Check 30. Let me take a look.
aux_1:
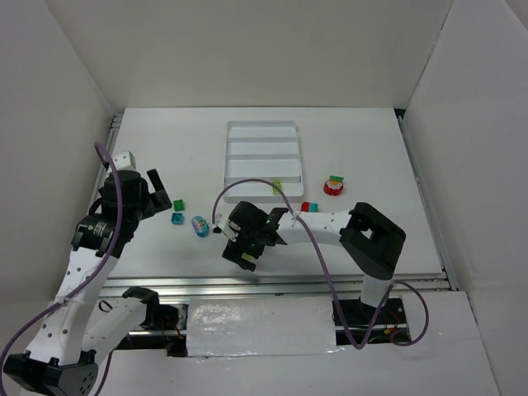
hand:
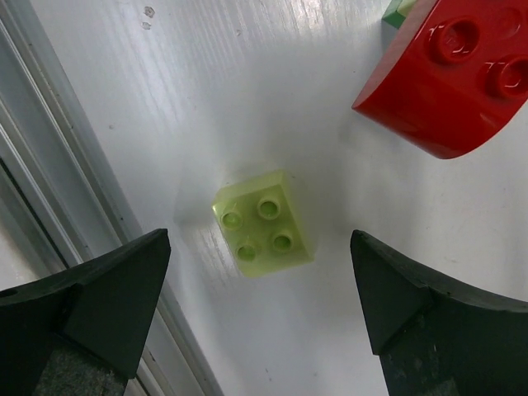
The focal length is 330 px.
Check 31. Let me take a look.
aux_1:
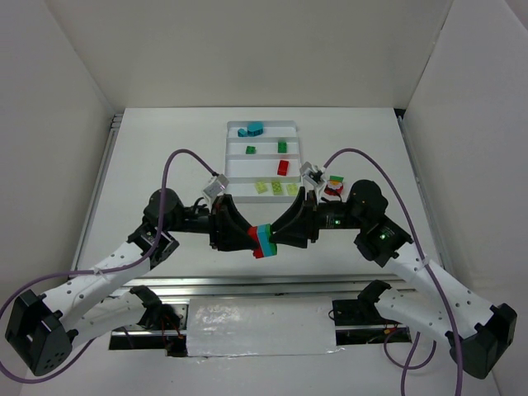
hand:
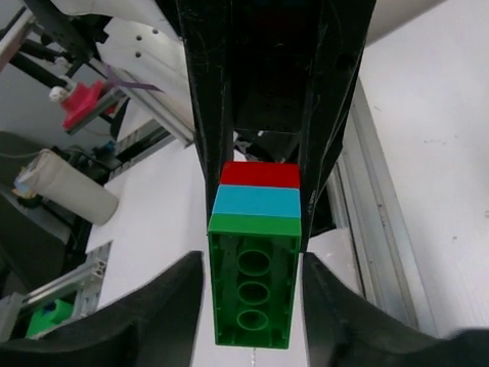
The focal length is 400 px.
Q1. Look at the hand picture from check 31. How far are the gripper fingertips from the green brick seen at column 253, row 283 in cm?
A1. 0.9 centimeters

